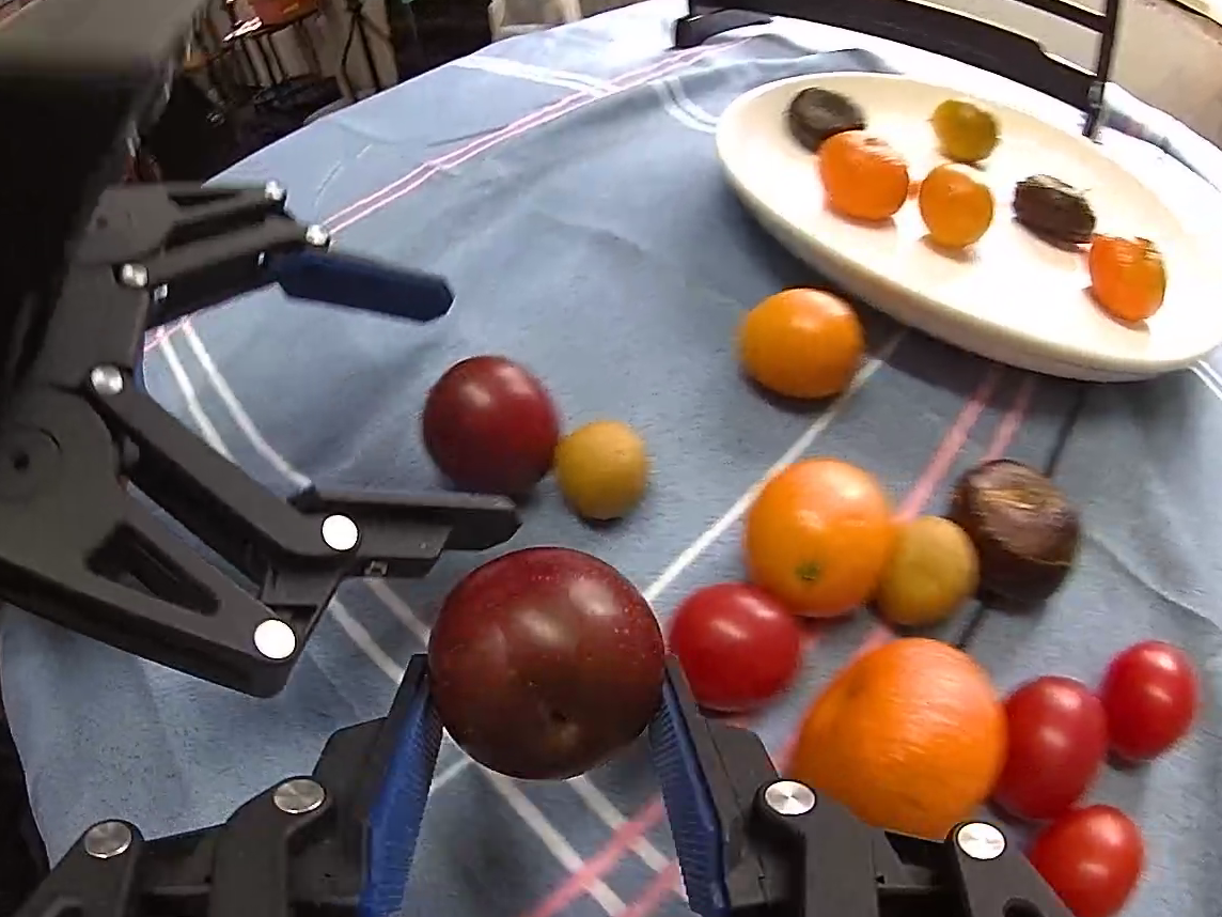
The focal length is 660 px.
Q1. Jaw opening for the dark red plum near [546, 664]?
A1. 3.9 centimetres

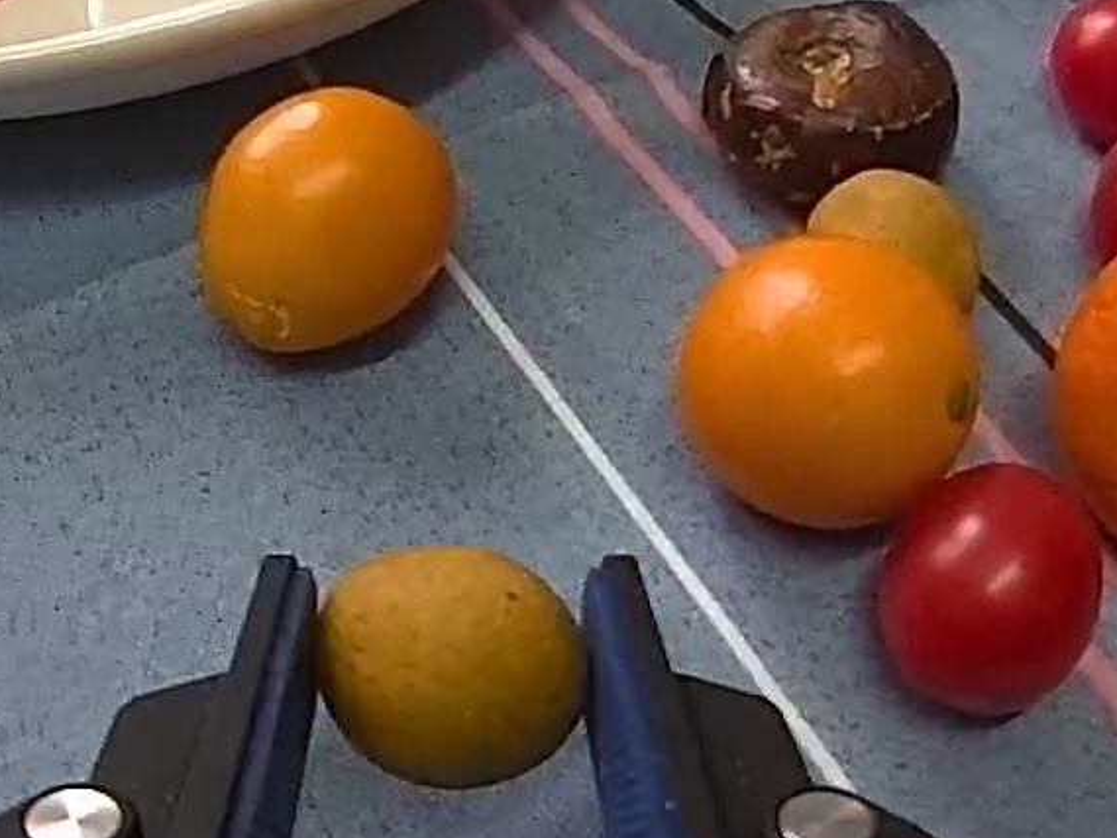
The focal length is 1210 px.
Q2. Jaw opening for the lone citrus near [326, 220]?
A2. 3.8 centimetres

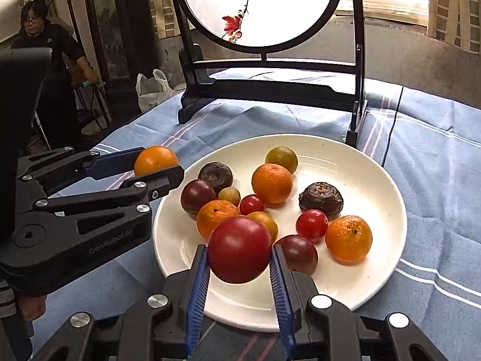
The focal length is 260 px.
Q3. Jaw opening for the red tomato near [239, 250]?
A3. 2.8 centimetres

